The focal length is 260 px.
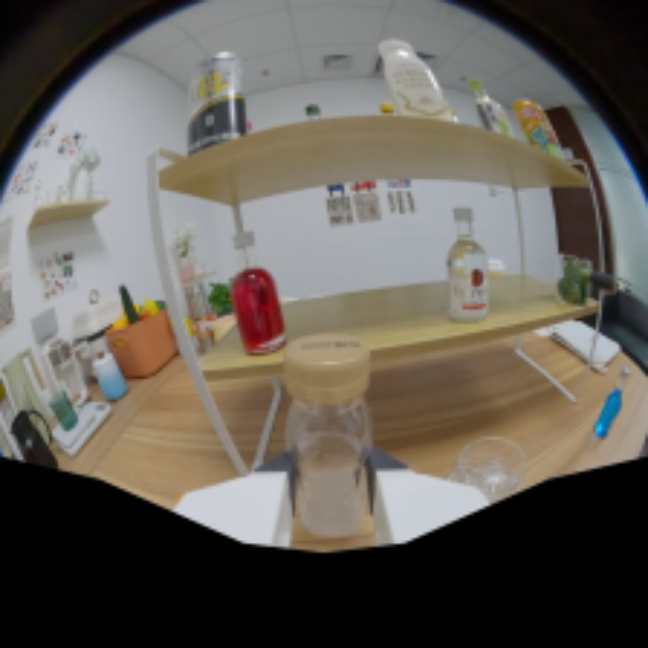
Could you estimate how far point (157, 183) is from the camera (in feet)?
0.440

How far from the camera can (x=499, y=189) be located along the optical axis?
166.3cm

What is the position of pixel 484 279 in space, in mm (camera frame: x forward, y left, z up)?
(177, -133, 39)

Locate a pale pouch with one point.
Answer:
(412, 79)

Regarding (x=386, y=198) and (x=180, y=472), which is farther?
(x=386, y=198)

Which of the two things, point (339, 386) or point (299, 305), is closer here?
point (339, 386)

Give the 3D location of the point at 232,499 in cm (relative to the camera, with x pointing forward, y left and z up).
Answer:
(6.8, 3.2, -6.0)

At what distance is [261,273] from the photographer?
0.627 feet

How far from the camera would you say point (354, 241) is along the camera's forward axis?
1.906 meters

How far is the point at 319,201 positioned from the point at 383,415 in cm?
183.9

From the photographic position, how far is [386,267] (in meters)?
1.966

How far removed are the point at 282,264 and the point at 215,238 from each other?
61.3 cm

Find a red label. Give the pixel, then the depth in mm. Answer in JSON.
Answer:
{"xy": [467, 273], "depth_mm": 179}

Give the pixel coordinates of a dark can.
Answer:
(218, 105)

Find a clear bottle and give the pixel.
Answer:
(328, 461)

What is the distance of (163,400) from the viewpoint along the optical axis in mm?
442

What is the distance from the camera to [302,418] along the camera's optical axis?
0.095 m

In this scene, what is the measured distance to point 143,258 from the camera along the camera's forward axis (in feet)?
3.208

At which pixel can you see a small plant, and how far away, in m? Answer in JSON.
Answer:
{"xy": [221, 299], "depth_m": 1.305}

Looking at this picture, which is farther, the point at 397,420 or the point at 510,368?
the point at 510,368

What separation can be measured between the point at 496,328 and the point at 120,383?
0.717 m

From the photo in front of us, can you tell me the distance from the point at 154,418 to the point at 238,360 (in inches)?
13.61

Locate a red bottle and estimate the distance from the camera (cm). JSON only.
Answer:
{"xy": [258, 310], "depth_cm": 19.0}
